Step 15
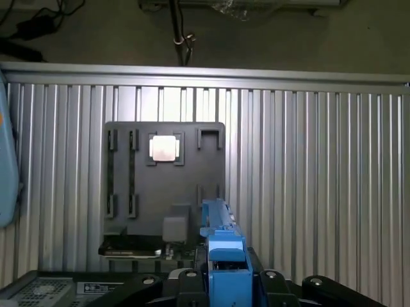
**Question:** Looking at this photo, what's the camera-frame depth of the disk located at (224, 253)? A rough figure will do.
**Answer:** 11 centimeters.

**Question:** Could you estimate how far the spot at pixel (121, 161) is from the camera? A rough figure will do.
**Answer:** 42 centimeters.

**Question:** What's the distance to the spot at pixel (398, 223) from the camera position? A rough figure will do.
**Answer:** 45 centimeters.

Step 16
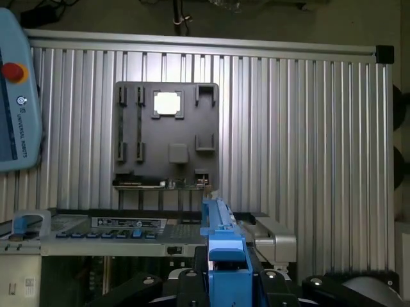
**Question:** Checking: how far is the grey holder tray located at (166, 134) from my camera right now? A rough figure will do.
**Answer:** 50 centimeters.

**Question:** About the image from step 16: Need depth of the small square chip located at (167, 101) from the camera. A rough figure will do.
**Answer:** 49 centimeters.

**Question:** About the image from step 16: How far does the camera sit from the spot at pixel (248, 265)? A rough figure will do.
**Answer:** 11 centimeters.

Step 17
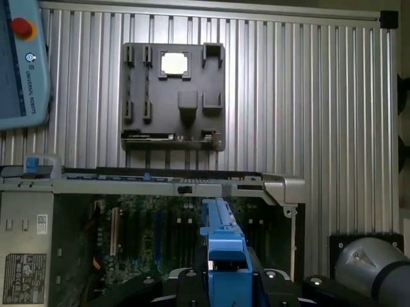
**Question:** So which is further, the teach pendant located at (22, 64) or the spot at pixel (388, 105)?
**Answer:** The spot at pixel (388, 105).

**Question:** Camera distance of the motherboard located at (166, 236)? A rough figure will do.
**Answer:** 48 centimeters.

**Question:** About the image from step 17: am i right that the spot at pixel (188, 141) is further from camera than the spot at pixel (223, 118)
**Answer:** No.

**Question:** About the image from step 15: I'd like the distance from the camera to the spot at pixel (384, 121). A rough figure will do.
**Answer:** 46 centimeters.

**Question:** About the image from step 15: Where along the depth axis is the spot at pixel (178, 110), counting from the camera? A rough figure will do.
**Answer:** 44 centimeters.

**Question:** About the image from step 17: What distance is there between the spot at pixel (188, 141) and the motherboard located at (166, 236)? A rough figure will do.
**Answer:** 19 centimeters.

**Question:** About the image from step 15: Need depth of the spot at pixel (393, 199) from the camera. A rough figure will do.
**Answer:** 45 centimeters.

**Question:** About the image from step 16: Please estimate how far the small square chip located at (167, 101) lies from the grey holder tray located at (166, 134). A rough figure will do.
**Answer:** 6 centimeters.

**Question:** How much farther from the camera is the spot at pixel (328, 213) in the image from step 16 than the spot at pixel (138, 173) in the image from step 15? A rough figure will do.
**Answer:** 10 centimeters.

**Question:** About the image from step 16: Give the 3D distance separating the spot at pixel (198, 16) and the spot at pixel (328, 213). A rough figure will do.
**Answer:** 127 centimeters.

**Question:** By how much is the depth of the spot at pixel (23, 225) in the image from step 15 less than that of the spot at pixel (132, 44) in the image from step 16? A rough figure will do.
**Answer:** 9 centimeters.

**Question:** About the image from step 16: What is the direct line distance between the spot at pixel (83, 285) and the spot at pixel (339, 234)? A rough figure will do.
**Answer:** 51 centimeters.

